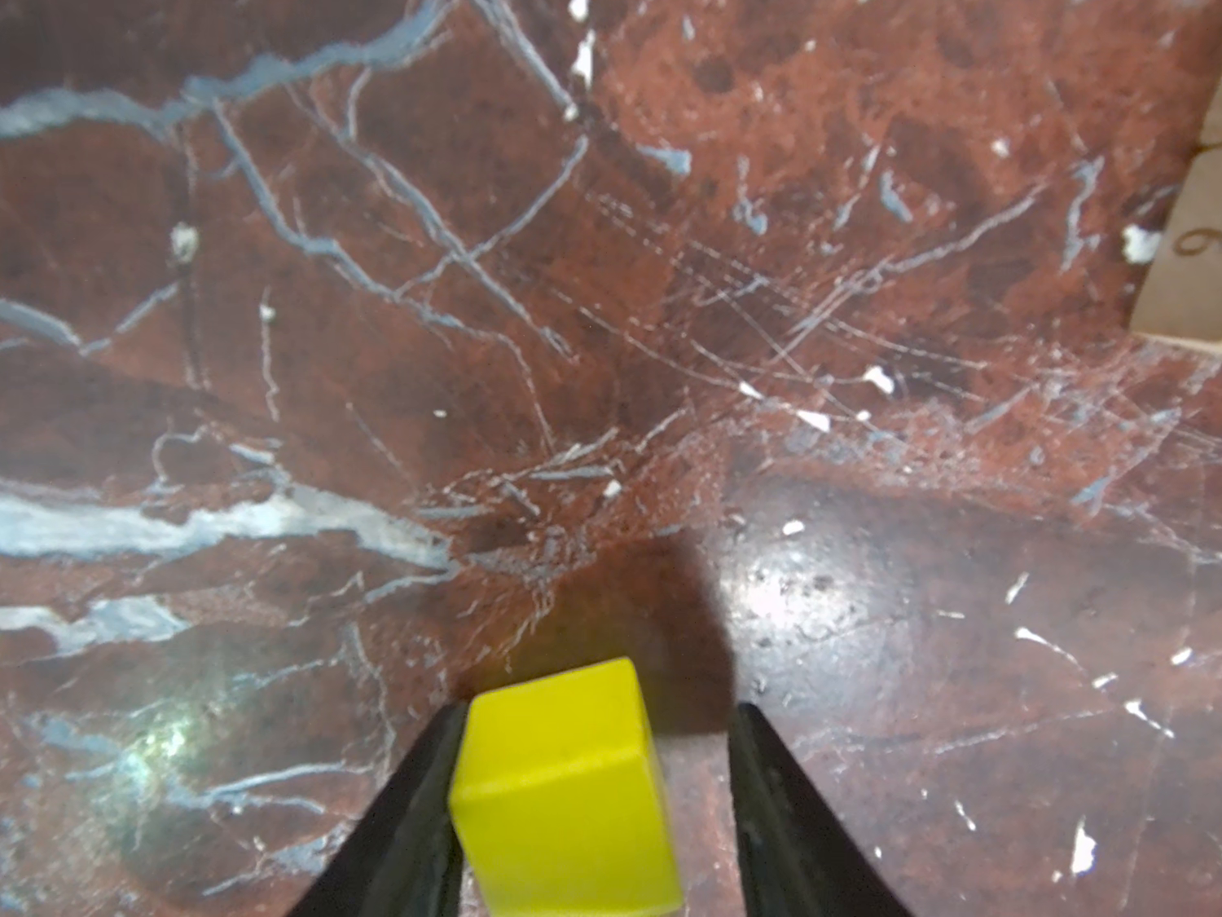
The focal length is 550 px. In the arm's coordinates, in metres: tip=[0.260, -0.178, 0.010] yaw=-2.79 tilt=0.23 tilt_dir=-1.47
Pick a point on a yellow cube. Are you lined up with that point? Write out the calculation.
Yellow cube: pixel (563, 793)
Spot straight below the gripper: (601, 744)
Gap right in the picture ≈ -0.006 m
Gap up in the picture ≈ 0.007 m (as if seen from straight overhead; perspective puts the point's pixel below the landing spot)
Picture right, in the arm's axes = (cos(yaw), sin(yaw)) = (cos(-2.79), sin(-2.79)) = (-0.939, -0.344)
Picture up, in the arm's axes = (-sin(yaw), cos(yaw)) = (0.344, -0.939)
Move = gap right * picture right + gap up * picture up = -0.006 * (-0.939, -0.344) + 0.007 * (0.344, -0.939) = (0.008, -0.005) m
Target = tip + move = (0.260, -0.178) + (0.008, -0.005) = (0.268, -0.183) m
Length of the move = sqrt(0.008^2 + (-0.005)^2) = 0.009 m
Lined up (within 0.02 m)? 0.009 < 0.02, so yes
